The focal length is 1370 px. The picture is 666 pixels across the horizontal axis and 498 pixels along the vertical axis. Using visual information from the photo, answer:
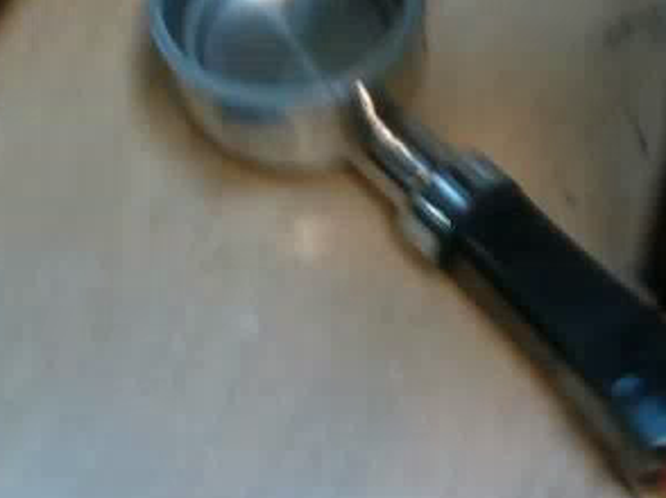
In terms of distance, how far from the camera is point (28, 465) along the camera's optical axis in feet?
0.970

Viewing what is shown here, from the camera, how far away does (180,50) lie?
306mm

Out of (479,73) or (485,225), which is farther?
(479,73)

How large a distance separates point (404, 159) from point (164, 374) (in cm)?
7.1

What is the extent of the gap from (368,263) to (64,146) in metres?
0.076

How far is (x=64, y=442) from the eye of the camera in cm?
29.8

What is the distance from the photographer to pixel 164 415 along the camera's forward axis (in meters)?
0.302

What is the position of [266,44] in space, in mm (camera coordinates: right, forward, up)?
(-15, 326, 48)

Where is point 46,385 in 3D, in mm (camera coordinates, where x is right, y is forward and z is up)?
(-61, 304, -30)

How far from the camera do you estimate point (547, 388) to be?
1.010 feet

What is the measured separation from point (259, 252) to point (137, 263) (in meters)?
0.027

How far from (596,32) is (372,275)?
0.093m

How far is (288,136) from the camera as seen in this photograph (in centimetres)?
31.2

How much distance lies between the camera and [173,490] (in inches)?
11.59

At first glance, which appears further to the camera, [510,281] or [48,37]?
[48,37]

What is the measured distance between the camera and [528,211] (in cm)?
30.5

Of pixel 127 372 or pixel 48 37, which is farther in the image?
pixel 48 37

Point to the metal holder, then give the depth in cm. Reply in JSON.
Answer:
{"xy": [291, 10], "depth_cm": 33.1}
